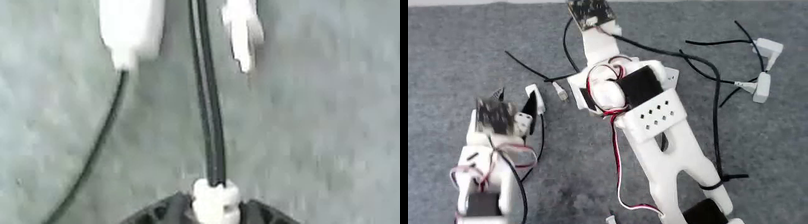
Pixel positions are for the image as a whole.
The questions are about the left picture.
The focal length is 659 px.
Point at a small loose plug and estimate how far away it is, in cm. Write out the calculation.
Pixel: (242, 14)
Opposite edges: (221, 12), (257, 5)
Span in the image = sqrt((257 - 221)^2 + (12 - 5)^2) = 37 px
Real span ≈ 1.7 cm
Distance from the camera = focal length * real span / span in the image = 659 * 1.7 / 37 = 30.3 cm
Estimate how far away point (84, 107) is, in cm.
29.8
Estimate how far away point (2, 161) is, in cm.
29.5
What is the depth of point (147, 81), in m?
0.30
